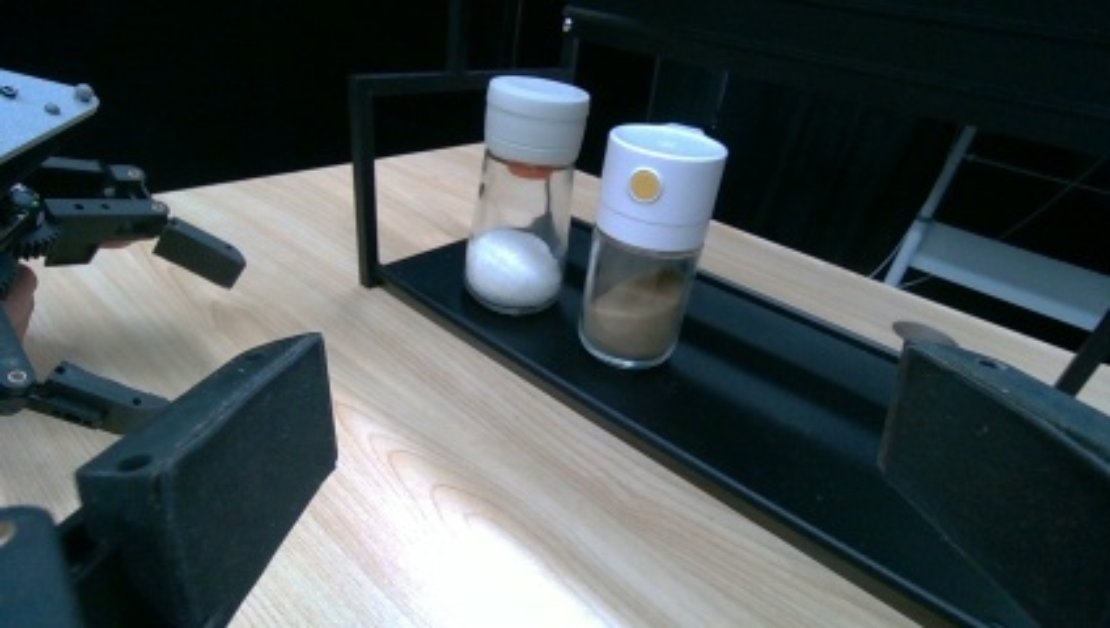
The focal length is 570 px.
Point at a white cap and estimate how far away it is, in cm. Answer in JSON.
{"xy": [537, 108], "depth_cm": 29.7}
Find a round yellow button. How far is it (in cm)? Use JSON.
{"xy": [645, 187], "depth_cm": 26.9}
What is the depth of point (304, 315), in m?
0.354
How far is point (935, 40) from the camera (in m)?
0.304
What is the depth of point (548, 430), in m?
0.295
